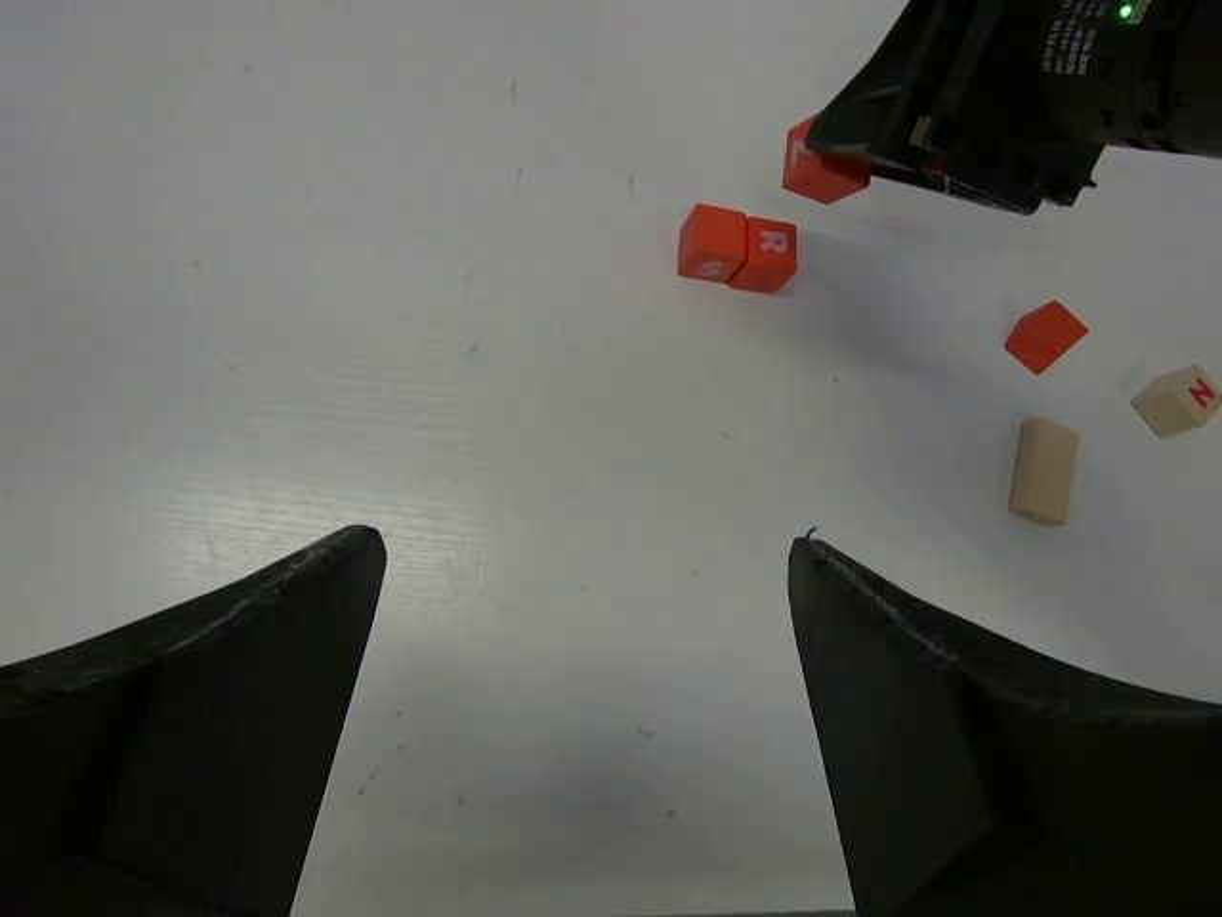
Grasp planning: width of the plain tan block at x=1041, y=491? 1.3 in
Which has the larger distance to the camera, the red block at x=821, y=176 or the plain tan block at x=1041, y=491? The plain tan block
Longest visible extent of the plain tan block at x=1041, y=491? 2.4 in
